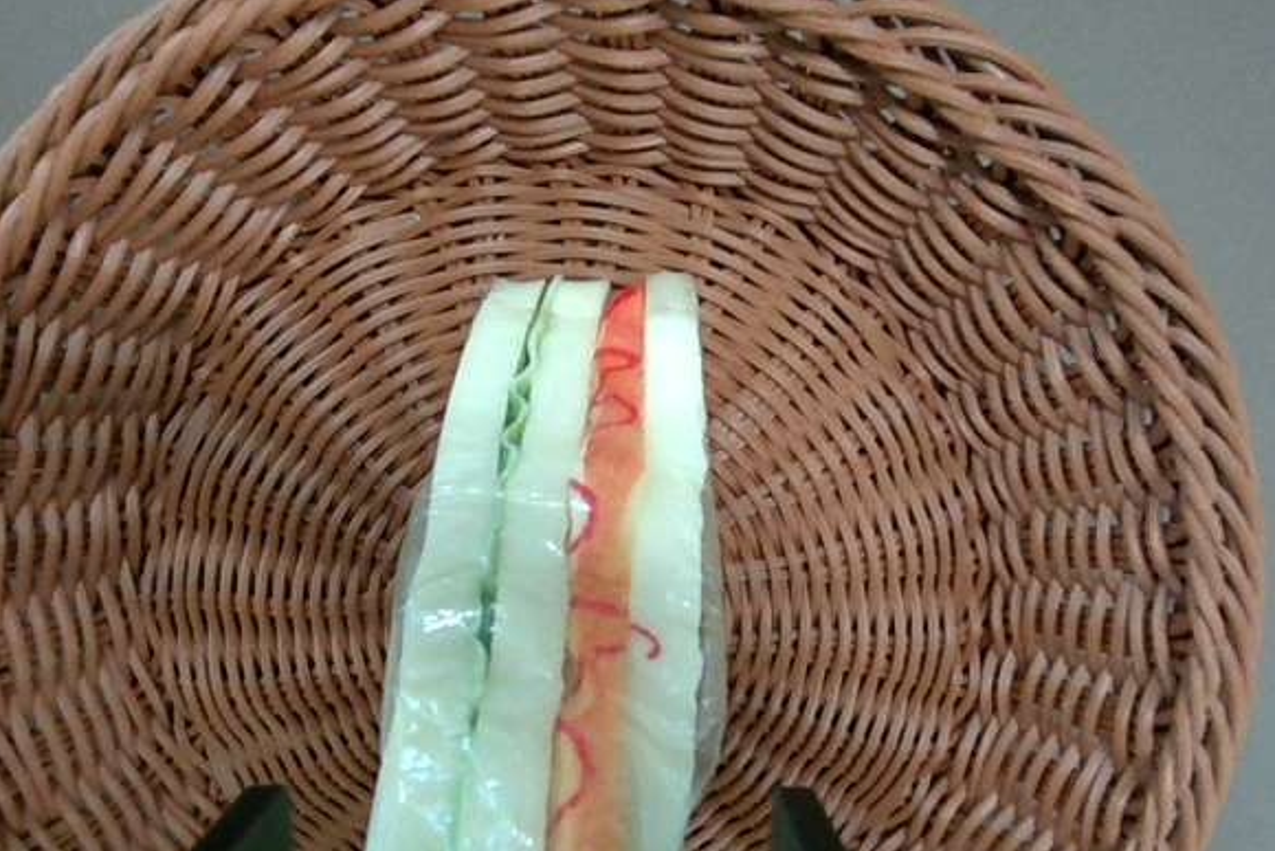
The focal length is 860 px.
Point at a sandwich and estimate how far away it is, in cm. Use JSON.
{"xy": [555, 612], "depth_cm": 13.6}
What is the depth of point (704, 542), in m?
0.15
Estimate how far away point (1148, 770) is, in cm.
18.3
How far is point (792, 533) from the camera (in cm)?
21.6
